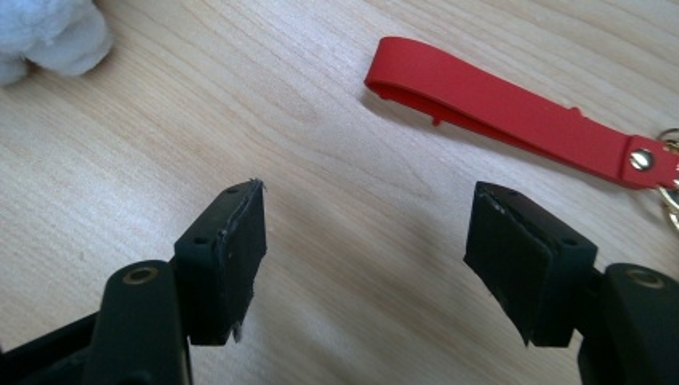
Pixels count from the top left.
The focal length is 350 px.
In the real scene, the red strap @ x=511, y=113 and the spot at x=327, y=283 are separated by 82 millimetres, point to point.
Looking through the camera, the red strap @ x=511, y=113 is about 113 millimetres away.
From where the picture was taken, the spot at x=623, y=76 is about 129 millimetres away.
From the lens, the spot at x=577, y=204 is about 122 millimetres away.
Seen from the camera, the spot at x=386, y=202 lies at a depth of 120 millimetres.
